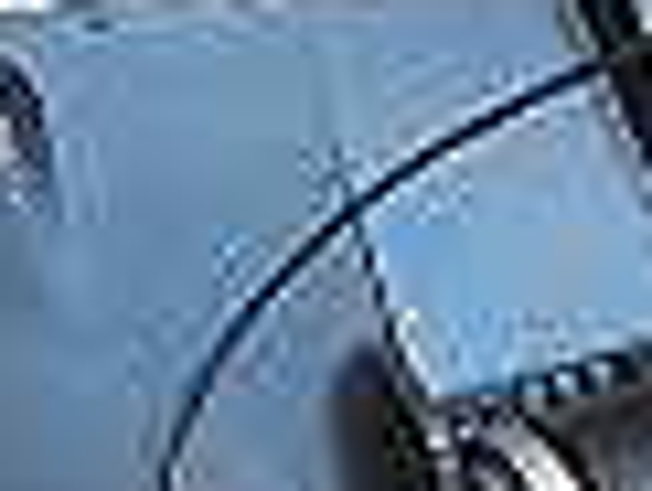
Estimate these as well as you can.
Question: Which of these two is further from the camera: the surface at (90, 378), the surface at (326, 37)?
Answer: surface at (326, 37)

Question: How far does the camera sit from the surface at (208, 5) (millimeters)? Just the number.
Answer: 453

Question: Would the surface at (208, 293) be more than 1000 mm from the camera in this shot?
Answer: No

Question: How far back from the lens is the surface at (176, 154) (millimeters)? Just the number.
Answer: 429

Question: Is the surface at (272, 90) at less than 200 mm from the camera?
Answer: No

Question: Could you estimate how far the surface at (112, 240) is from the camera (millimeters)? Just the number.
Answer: 412

